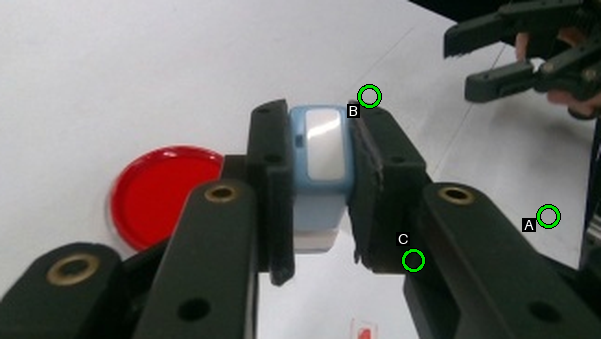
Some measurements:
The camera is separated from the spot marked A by 28.8 centimetres.
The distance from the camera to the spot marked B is 33.7 centimetres.
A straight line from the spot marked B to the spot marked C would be 26.6 centimetres long.
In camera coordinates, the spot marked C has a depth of 8.5 centimetres.
